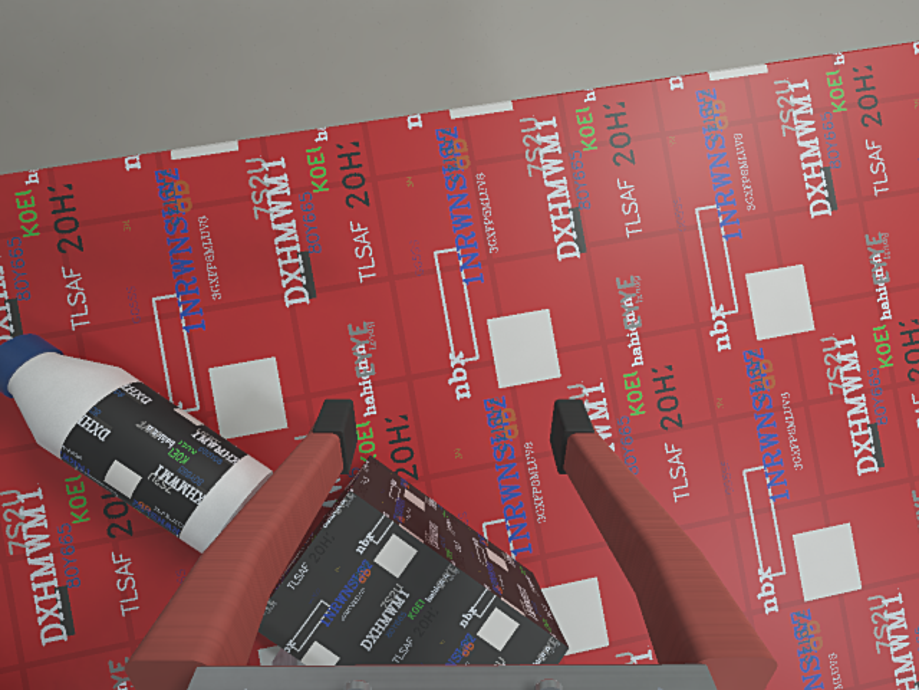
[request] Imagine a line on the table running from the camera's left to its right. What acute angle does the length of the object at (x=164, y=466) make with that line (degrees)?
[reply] 35 degrees.
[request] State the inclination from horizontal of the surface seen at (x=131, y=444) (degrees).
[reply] 19 degrees.
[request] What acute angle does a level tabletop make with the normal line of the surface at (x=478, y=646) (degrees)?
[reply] 90 degrees.
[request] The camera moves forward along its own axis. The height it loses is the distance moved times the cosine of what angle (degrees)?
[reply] 4 degrees.
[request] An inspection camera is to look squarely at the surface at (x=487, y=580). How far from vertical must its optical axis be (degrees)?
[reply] 89 degrees.
